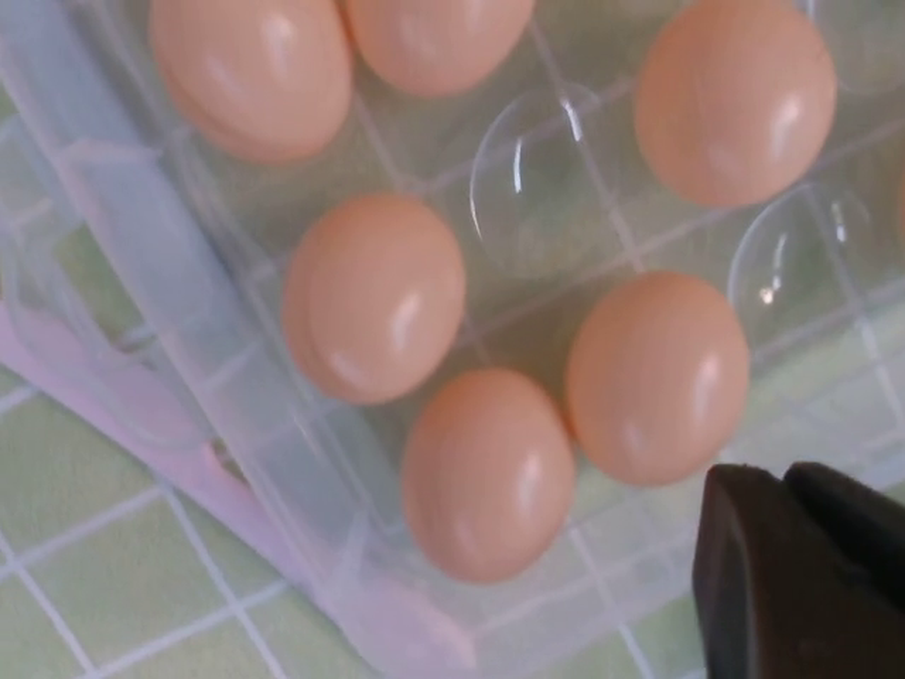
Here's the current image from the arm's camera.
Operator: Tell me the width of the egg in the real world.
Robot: Roughly 4.0 cm
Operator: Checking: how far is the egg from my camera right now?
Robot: Roughly 18.5 cm
